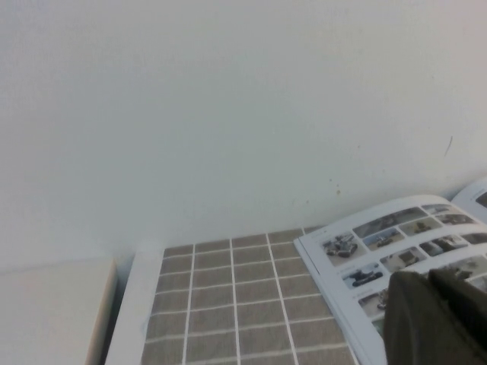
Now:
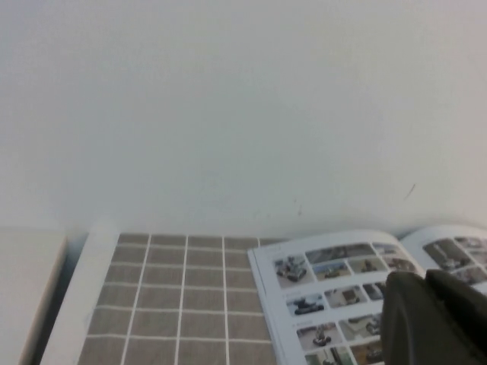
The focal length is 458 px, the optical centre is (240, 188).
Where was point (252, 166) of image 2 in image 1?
[279, 153]
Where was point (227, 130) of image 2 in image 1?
[246, 120]
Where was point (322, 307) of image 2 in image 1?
[380, 274]
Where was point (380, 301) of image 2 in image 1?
[441, 256]
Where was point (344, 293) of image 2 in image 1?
[401, 257]
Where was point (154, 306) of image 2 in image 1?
[208, 305]
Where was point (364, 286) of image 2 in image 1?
[421, 245]
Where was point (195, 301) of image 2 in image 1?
[248, 294]
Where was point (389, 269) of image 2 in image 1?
[444, 226]
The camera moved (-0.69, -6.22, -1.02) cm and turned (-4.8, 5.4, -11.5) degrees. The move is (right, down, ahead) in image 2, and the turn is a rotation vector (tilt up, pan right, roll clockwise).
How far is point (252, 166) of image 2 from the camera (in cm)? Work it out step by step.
Match in image 1: (279, 153)
Lens distortion: small
Without the rotation = (279, 153) rotated by (4.8, -5.4, 11.5) degrees = (246, 119)
Disparity in y = 119 − 166 = -47 px
Pixels from centre = 119 − 188 = -69 px
Depth = (focal length × move down − pixels from centre × move ahead) ÷ disparity = (458 × (-6.22) − (-69) × (-1.02)) ÷ (-47) = (-2848.76 − 70.38) ÷ (-47) = -2919.14 ÷ (-47) = 62.1 cm
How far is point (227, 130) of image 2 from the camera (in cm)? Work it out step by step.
Match in image 1: (246, 120)
Lens distortion: small
Without the rotation = (246, 120) rotated by (4.8, -5.4, 11.5) degrees = (220, 79)
Disparity in y = 79 − 130 = -51 px
Pixels from centre = 79 − 188 = -109 px
Depth = (focal length × move down − pixels from centre × move ahead) ÷ disparity = (458 × (-6.22) − (-109) × (-1.02)) ÷ (-51) = (-2848.76 − 111.18) ÷ (-51) = -2959.94 ÷ (-51) = 58.0 cm
